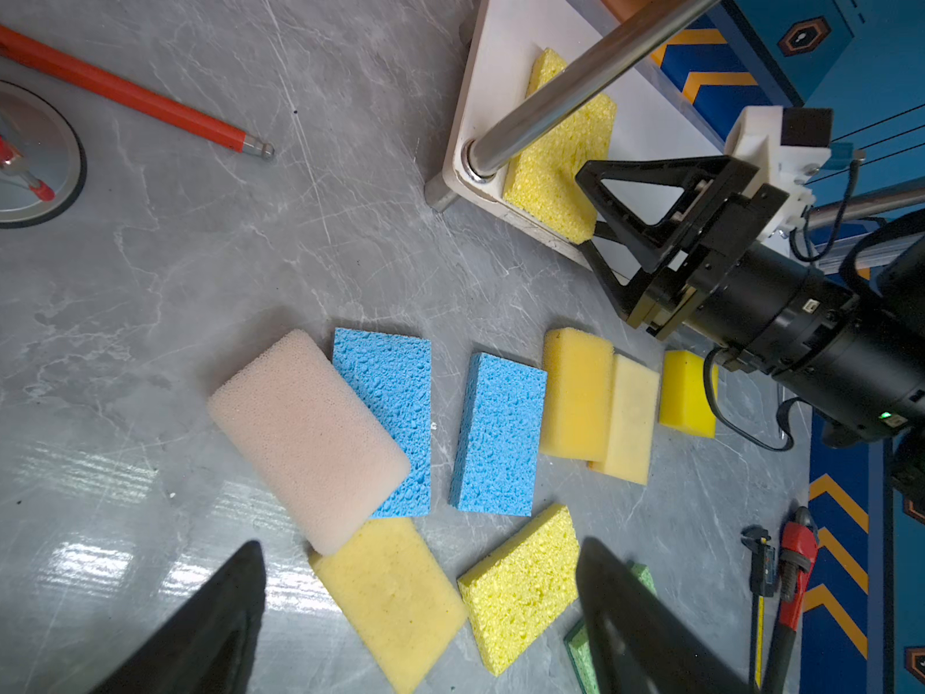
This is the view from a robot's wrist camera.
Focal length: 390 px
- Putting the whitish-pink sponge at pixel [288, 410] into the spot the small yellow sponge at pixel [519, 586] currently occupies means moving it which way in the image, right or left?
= right
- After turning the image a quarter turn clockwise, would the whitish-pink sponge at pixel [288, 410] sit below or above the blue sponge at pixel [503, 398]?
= above
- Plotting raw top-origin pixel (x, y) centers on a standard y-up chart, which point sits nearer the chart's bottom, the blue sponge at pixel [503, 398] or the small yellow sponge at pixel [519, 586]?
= the blue sponge
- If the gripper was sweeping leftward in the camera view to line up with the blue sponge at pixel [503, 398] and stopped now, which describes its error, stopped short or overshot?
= overshot
